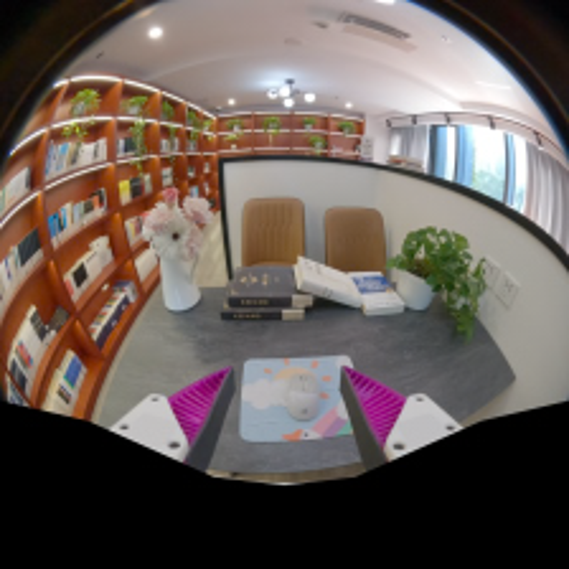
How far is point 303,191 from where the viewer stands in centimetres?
145.8

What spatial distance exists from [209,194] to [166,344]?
4.268 m

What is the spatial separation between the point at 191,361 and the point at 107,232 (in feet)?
5.720

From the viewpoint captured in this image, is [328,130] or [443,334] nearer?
[443,334]

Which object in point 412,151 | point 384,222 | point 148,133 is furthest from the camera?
point 412,151

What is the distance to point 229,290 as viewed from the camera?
0.624m

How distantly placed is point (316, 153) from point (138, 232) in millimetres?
3748

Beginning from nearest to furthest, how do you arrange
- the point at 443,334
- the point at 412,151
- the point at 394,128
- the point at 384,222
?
the point at 443,334 < the point at 384,222 < the point at 412,151 < the point at 394,128

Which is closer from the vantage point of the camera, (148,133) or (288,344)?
(288,344)

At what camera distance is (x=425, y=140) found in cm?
252.4

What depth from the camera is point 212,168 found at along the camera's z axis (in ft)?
13.264

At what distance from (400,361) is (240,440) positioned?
1.353 feet

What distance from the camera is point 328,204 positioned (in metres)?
1.511

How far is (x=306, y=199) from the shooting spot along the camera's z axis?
1.485 m

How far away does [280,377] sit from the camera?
46.1 cm

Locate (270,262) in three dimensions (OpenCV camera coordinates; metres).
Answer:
(-0.100, -0.143, 1.504)

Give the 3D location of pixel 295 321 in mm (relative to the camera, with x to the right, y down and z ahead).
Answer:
(30, 105, 621)

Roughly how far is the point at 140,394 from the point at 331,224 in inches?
45.79

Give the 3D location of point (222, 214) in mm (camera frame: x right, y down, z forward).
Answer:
(-458, -504, 1520)

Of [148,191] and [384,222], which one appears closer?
[384,222]

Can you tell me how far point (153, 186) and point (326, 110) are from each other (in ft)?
11.833

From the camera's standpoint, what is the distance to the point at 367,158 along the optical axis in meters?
1.374

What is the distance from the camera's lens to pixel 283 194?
146.1 cm
